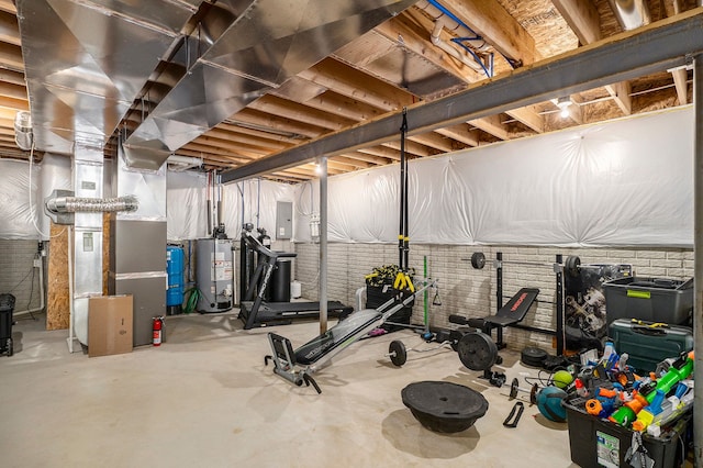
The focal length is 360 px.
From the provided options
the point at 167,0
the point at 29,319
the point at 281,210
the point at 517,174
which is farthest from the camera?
the point at 281,210

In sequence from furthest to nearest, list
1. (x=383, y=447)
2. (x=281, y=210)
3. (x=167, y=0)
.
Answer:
(x=281, y=210) > (x=383, y=447) > (x=167, y=0)

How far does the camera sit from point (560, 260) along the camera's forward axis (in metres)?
3.64

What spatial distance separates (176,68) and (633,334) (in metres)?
3.87

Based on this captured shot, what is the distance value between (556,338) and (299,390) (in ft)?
9.06

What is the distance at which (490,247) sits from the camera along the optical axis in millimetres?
4539

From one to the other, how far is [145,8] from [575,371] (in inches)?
148

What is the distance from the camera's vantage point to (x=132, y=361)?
3.69 m

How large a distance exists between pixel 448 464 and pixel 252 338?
124 inches

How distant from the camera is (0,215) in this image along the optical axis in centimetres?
534

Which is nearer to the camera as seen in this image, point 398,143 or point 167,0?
point 167,0

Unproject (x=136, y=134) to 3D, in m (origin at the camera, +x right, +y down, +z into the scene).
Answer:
(-2.02, -0.94, 3.37)

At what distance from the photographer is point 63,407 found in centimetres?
271

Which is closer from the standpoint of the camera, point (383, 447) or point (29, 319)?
point (383, 447)

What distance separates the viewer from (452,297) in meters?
4.92

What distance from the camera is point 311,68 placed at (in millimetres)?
2652

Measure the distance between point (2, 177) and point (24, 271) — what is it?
4.77 feet

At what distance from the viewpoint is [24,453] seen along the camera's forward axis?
214 centimetres

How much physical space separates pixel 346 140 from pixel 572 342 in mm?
3087

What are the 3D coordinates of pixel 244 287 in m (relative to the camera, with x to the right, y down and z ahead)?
(-1.89, 0.94, 6.29)

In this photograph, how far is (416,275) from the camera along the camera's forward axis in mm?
5273

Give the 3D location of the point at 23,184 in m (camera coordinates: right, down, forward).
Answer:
(-4.99, -0.76, 5.44)

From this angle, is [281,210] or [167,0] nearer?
[167,0]
